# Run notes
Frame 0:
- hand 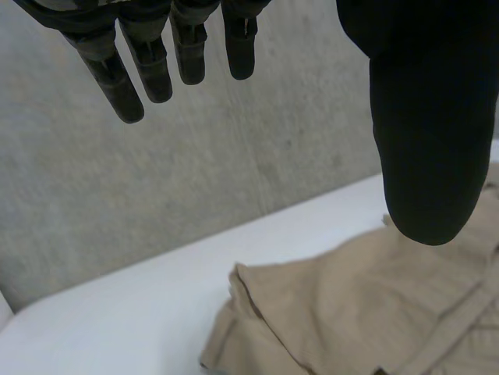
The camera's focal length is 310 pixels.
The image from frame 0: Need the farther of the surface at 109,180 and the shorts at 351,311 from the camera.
The surface at 109,180

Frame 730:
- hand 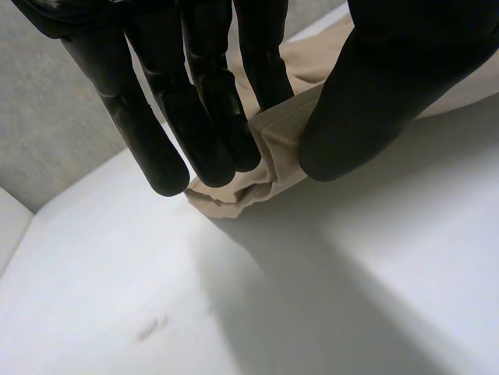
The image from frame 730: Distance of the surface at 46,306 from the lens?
32.7 centimeters

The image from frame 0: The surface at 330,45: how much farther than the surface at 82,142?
10.2 centimeters

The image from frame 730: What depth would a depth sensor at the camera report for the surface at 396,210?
20.4 centimeters

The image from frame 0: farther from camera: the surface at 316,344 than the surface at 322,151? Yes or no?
No

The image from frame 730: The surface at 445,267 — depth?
16.1 centimeters

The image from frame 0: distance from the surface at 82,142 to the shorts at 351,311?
56.5 centimeters

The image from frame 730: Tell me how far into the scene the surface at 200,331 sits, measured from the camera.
20.5 centimeters

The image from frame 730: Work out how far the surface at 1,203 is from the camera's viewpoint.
60.9 centimeters

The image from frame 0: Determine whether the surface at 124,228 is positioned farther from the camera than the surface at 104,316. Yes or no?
Yes

